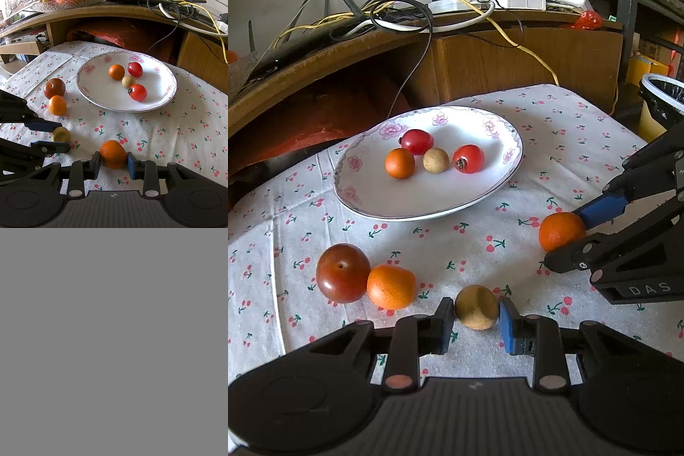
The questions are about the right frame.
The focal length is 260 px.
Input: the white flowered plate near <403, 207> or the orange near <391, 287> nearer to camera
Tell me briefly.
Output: Looks like the orange.
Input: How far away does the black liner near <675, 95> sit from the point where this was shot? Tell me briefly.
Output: I'd say 45.0 cm.
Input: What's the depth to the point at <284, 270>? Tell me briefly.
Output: It's roughly 20.3 cm from the lens.
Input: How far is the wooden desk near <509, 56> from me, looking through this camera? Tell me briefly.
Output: The wooden desk near <509, 56> sits about 32.9 cm away.
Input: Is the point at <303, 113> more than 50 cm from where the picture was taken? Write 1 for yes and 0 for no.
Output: 0
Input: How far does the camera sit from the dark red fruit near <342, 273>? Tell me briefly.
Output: That's 15.7 cm.
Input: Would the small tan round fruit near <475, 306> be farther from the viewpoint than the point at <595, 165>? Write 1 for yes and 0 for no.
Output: 0
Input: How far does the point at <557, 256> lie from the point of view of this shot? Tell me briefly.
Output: 16.2 cm, roughly.
